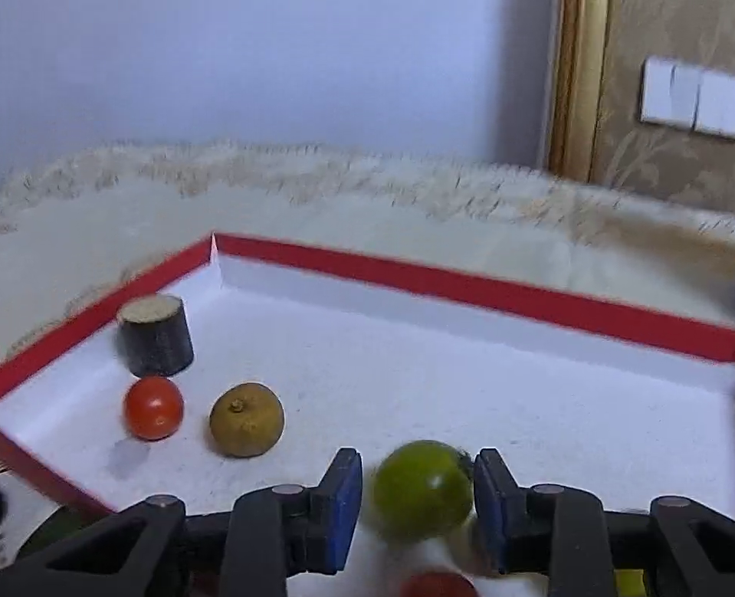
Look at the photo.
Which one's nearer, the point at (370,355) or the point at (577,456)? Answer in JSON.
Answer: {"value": "point at (577,456)"}
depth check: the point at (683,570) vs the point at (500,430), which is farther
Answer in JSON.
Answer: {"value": "point at (500,430)"}
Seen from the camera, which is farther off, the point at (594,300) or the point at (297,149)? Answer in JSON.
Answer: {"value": "point at (297,149)"}
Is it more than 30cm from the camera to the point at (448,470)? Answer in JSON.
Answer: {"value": false}
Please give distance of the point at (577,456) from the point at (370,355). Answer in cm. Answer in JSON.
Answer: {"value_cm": 11.0}
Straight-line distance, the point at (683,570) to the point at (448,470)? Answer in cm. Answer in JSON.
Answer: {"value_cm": 10.5}
